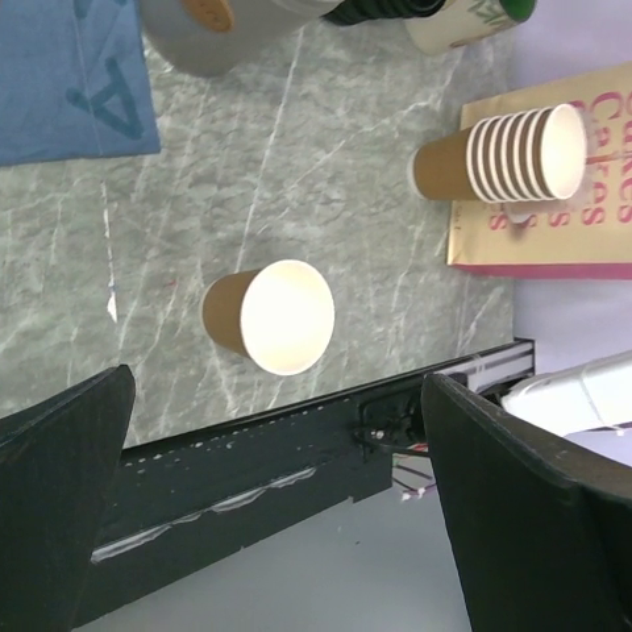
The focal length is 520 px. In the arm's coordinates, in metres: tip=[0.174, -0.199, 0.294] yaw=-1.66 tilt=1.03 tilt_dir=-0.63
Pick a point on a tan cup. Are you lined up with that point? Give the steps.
Tan cup: pixel (269, 315)
Spot straight below the gripper: (28, 325)
Gap right in the image ≈ 0.142 m
Gap up in the image ≈ 0.008 m
Image right, in the arm's axes = (cos(yaw), sin(yaw)) = (cos(-1.66), sin(-1.66)) = (-0.089, -0.996)
Image up, in the arm's axes = (-sin(yaw), cos(yaw)) = (0.996, -0.089)
Move = gap right * image right + gap up * image up = 0.142 * (-0.089, -0.996) + 0.008 * (0.996, -0.089) = (-0.005, -0.142) m
Goal = tip + move = (0.174, -0.199) + (-0.005, -0.142) = (0.169, -0.341) m
Distance to move = sqrt((-0.005)^2 + (-0.142)^2) = 0.142 m
Lined up (within 0.02 m)? 0.142 >= 0.02, so no
